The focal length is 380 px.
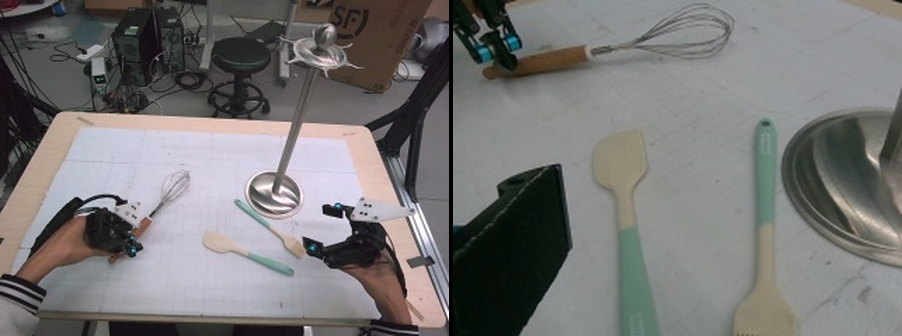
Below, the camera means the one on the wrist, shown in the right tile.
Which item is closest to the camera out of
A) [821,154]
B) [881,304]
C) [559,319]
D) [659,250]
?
[881,304]

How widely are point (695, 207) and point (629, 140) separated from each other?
0.306ft

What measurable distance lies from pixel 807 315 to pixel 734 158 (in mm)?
127

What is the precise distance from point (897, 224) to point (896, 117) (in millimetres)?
65

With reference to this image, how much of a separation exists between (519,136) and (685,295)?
22.1 cm

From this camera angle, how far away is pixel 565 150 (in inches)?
12.69

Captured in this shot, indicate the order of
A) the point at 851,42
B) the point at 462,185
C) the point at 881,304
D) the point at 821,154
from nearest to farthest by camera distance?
the point at 881,304, the point at 821,154, the point at 462,185, the point at 851,42

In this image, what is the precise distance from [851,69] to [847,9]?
145 millimetres

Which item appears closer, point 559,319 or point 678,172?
point 559,319

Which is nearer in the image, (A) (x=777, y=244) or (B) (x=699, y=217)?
(A) (x=777, y=244)

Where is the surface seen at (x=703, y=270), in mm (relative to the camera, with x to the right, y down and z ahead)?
(16, 60, 221)

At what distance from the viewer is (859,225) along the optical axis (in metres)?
0.220

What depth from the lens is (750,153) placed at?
28.6 centimetres

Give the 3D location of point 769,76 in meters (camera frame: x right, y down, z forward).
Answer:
(0.089, -0.088, 0.357)

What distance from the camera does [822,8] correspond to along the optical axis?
452mm

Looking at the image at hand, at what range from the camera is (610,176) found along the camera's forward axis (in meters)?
0.290

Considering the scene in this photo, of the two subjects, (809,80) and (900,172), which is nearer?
(900,172)

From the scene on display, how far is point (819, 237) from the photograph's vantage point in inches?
8.80

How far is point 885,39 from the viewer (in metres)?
0.378

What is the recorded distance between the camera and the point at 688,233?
0.242 meters

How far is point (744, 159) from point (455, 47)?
435mm

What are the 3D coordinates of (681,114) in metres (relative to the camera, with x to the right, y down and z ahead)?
(0.004, -0.047, 0.333)

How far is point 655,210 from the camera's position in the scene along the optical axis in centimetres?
26.0
